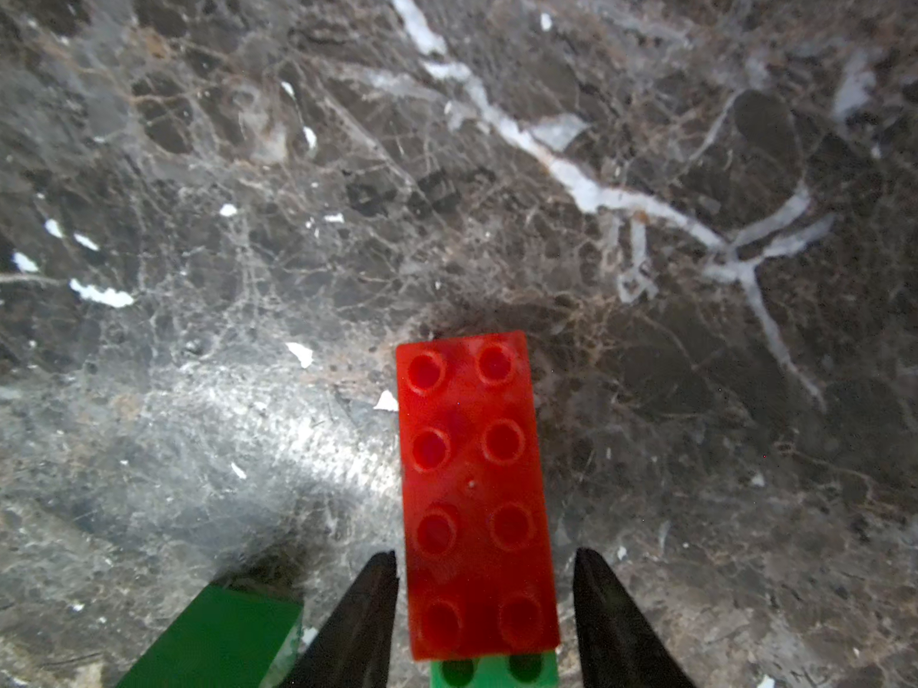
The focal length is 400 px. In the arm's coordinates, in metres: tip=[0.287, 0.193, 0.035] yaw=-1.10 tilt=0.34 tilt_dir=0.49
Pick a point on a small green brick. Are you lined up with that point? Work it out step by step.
Small green brick: at (490, 667)
Going straight down, the gripper lands at: (481, 571)
Error right in the image ≈ 0.002 m
Error up in the image ≈ -0.014 m
Image right, in the arm's axes = (cos(yaw), sin(yaw)) = (cos(-1.10), sin(-1.10)) = (0.454, -0.891)
Image up, in the arm's axes = (-sin(yaw), cos(yaw)) = (0.891, 0.454)
Move = error right · image right + error up · image up = 0.002 · (0.454, -0.891) + (-0.014) · (0.891, 0.454) = (-0.012, -0.008) m
New position = tip + move = (0.287, 0.193) + (-0.012, -0.008) = (0.275, 0.185) m
Length of the move = √((-0.012)² + (-0.008)²) = 0.014 m
Lined up (within 0.02 m)? 0.014 < 0.02, so yes
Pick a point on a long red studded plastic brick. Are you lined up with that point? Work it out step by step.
Long red studded plastic brick: at (478, 544)
Going straight down, the gripper lands at: (481, 571)
Error right in the image ≈ -0.001 m
Error up in the image ≈ 0.012 m
Image right, in the arm's axes = (cos(yaw), sin(yaw)) = (cos(-1.10), sin(-1.10)) = (0.454, -0.891)
Image up, in the arm's axes = (-sin(yaw), cos(yaw)) = (0.891, 0.454)
Move = error right · image right + error up · image up = -0.001 · (0.454, -0.891) + 0.012 · (0.891, 0.454) = (0.010, 0.006) m
New position = tip + move = (0.287, 0.193) + (0.010, 0.006) = (0.297, 0.199) m
Length of the move = √(0.010² + 0.006²) = 0.012 m
Lined up (within 0.02 m)? 0.012 < 0.02, so yes
